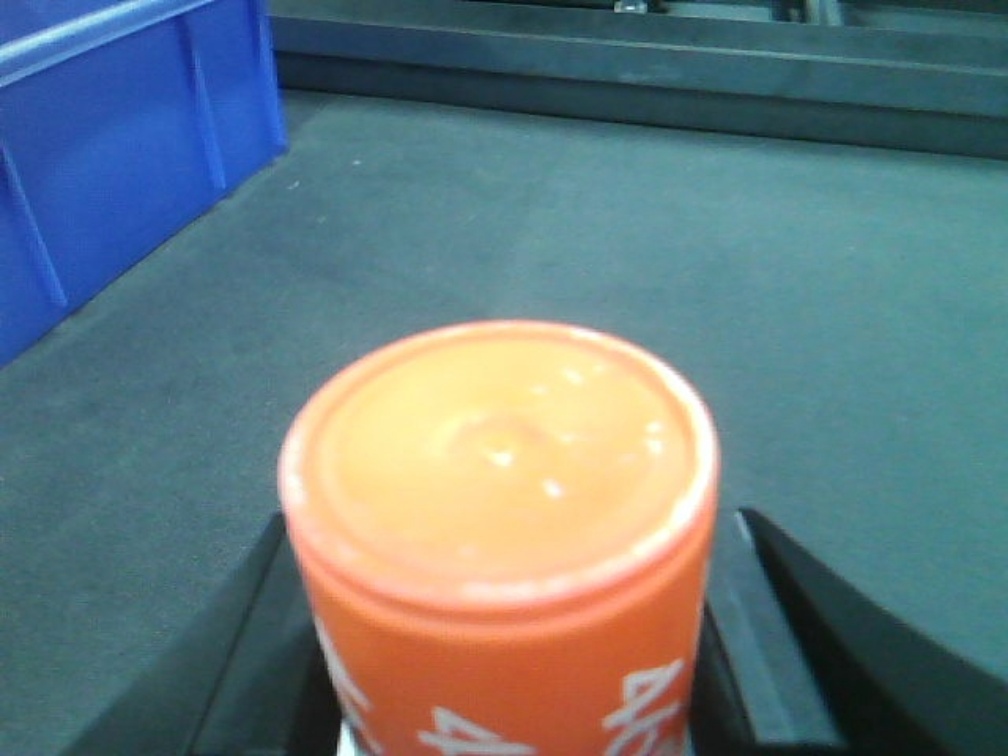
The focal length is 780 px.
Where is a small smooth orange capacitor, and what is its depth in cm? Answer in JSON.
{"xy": [500, 522], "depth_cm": 7.4}
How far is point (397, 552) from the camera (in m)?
0.07
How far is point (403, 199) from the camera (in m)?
0.68
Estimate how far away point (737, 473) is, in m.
0.42
